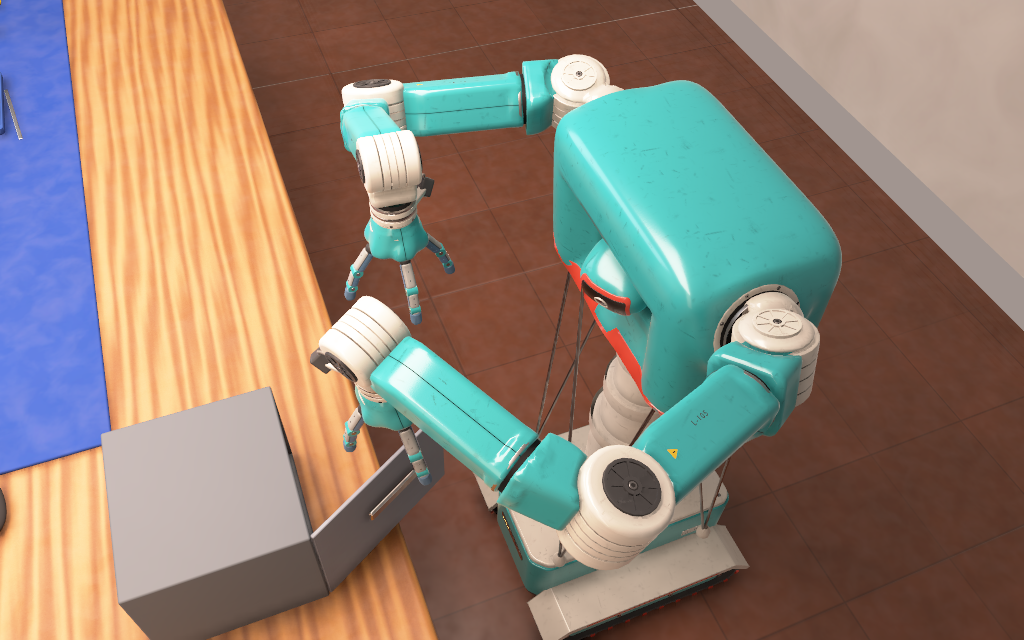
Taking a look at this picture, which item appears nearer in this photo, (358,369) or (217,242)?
(358,369)

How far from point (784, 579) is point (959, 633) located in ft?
1.283

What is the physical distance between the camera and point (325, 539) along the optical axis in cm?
102.3

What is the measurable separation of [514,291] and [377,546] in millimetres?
1360

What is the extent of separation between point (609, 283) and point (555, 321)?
124.7 cm

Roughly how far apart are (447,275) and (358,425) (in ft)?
5.136

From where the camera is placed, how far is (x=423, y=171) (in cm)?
278.7

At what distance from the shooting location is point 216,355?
137.8 cm

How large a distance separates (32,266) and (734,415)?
4.169 ft

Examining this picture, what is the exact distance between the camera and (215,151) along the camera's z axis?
1710 millimetres

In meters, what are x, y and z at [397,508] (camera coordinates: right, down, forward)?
(-0.161, 0.266, 1.163)

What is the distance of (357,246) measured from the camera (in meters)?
2.551

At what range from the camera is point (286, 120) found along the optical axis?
2.933m

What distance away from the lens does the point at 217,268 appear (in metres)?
1.503

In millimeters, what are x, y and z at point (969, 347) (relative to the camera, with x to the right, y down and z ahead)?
(1325, 80, 2389)

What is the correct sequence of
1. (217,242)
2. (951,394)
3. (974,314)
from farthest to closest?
(974,314), (951,394), (217,242)

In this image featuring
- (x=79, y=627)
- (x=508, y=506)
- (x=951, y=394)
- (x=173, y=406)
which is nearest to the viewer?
(x=508, y=506)

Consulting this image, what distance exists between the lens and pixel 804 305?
3.401 ft

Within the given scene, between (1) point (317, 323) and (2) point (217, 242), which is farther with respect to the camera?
(2) point (217, 242)

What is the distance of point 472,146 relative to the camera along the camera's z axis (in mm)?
2881

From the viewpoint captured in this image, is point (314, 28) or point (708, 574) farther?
point (314, 28)

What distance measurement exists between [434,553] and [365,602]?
819mm

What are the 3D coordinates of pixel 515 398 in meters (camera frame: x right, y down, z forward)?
(0.009, 0.211, 2.214)
